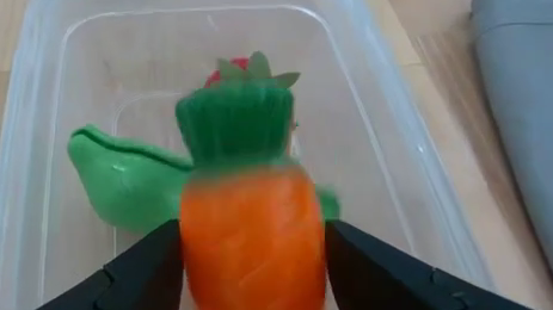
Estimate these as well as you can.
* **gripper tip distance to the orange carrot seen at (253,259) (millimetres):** 22
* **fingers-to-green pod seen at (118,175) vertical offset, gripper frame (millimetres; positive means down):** -12
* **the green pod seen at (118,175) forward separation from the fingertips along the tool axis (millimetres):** 19
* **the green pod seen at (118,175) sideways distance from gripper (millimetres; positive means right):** -43
